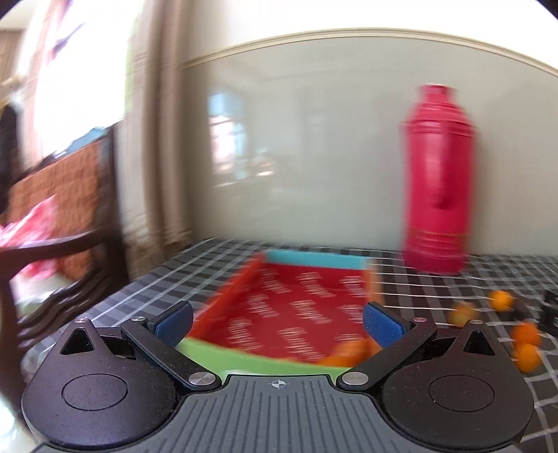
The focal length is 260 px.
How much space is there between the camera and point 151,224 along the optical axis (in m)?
0.614

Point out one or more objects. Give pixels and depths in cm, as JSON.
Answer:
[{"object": "wooden sofa", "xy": [56, 216], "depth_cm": 74.5}, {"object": "red tray", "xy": [296, 307], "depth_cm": 34.7}, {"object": "tall red thermos", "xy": [438, 181], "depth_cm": 36.2}]

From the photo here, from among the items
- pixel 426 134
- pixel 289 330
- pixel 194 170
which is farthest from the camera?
pixel 194 170

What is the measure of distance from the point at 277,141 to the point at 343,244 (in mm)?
299

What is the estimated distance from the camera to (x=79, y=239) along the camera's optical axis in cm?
52.9

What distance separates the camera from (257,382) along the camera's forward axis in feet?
0.197

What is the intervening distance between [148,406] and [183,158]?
2.482 ft

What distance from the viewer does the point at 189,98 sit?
650mm

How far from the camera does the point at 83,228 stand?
0.657 metres

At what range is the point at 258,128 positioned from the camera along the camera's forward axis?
2.012 feet

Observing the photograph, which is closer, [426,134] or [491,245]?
[426,134]

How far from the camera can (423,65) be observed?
434 mm

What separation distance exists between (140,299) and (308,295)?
0.869 ft

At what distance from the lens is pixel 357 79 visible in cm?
50.1

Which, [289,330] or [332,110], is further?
[332,110]

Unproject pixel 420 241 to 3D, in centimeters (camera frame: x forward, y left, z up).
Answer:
(43.2, -26.4, -0.1)

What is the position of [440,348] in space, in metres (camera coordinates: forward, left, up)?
(0.078, -0.061, -0.041)

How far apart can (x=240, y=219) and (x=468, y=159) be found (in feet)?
1.845
